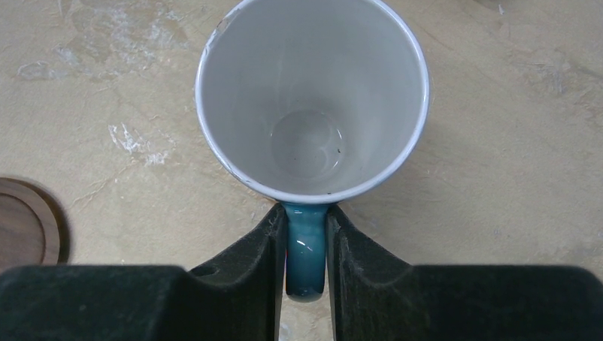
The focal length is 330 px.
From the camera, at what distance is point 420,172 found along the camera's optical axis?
0.725 ft

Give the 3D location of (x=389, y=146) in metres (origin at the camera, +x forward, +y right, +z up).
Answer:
(0.131, 0.035, 0.010)

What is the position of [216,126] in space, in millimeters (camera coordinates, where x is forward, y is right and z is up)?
(119, -31, 16)

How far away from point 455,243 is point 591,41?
184mm

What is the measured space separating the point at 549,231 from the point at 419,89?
178 mm

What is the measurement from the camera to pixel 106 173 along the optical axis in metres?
0.218

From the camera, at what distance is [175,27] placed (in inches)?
9.12

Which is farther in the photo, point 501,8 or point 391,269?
point 501,8

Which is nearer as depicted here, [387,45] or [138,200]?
[387,45]

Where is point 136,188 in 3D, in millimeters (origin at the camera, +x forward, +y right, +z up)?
(217, -109, -12)

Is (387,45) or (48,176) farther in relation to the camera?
(48,176)

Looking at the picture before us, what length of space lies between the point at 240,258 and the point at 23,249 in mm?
201

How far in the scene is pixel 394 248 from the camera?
0.214 metres

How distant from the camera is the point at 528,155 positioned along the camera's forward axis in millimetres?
224

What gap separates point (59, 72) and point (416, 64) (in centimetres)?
23.6

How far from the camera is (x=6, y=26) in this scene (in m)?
0.230

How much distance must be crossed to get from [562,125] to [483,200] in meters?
0.082

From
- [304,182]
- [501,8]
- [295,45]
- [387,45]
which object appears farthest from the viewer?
[501,8]

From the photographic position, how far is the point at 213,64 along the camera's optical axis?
0.391 ft

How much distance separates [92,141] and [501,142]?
0.280m

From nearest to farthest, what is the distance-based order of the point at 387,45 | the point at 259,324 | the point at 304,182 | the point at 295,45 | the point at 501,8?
1. the point at 259,324
2. the point at 387,45
3. the point at 295,45
4. the point at 304,182
5. the point at 501,8

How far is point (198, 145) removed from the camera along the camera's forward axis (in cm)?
22.1

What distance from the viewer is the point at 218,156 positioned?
11.1 cm
